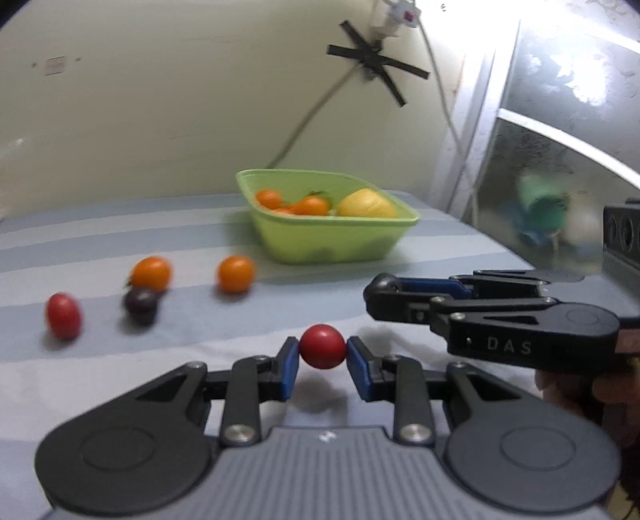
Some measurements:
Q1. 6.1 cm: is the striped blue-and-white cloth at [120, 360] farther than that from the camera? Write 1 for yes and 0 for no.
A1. 1

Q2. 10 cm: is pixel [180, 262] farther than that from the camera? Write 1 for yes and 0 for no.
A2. 1

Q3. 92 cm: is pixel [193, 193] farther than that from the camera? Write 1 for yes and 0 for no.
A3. 0

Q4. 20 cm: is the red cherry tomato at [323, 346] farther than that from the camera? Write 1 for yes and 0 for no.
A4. 0

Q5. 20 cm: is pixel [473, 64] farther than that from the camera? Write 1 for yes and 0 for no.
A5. 1

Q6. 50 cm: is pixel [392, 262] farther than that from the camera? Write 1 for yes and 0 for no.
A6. 0

